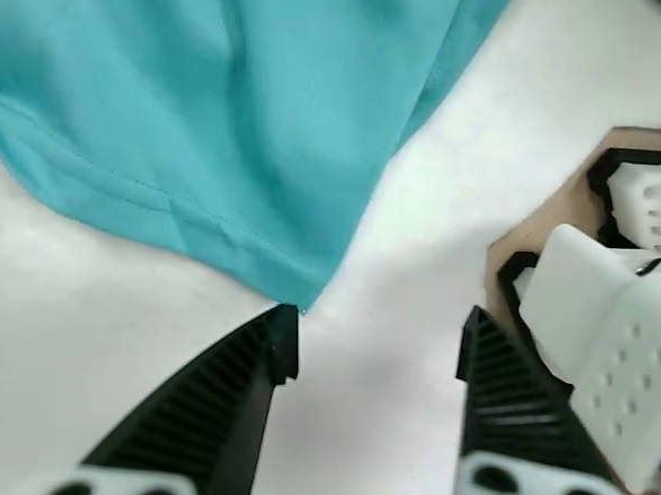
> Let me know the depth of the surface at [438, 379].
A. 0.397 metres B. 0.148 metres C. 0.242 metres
C
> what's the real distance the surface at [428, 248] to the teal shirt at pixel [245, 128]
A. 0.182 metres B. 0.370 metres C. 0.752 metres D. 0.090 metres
D
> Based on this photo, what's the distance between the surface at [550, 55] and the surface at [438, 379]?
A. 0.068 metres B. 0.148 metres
B
